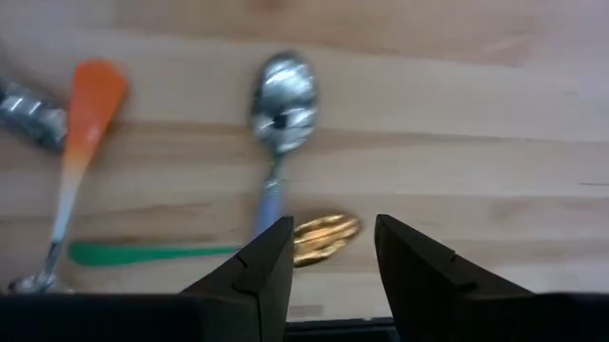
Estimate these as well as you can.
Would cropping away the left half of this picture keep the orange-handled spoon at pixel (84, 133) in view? no
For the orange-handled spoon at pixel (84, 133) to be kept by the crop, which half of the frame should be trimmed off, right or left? right
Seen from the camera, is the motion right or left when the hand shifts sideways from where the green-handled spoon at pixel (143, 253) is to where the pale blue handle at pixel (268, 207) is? right
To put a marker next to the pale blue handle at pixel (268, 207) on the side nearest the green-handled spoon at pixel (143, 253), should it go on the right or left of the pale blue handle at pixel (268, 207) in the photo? left
